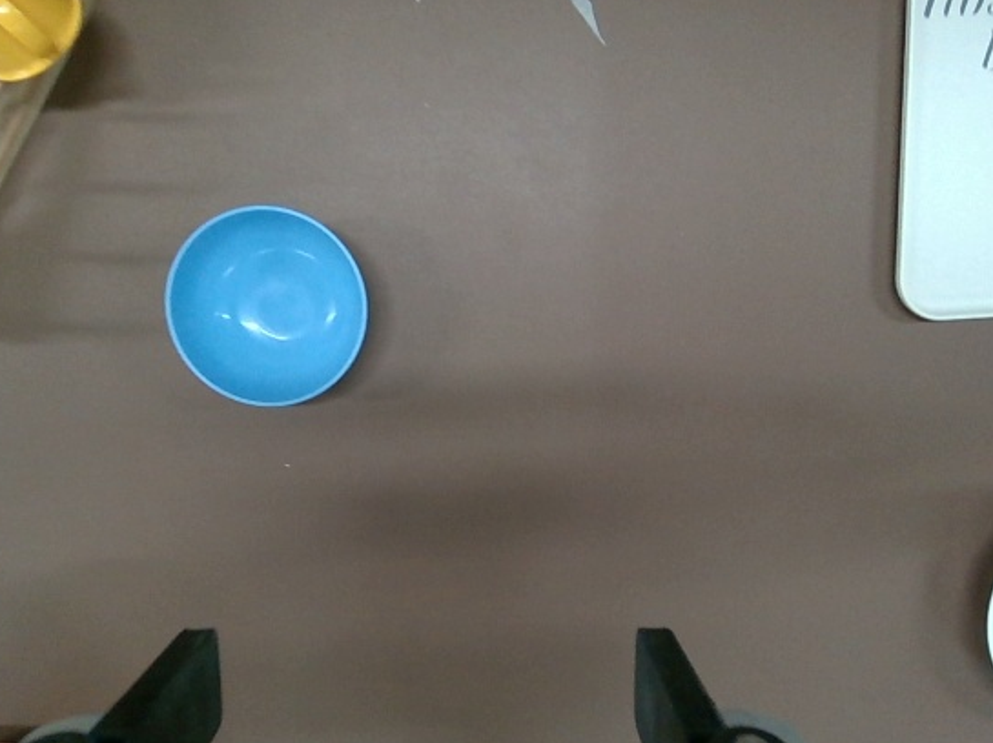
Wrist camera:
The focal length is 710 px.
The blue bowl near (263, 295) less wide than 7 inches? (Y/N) Y
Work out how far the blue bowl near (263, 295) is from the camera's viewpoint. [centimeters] 50.4
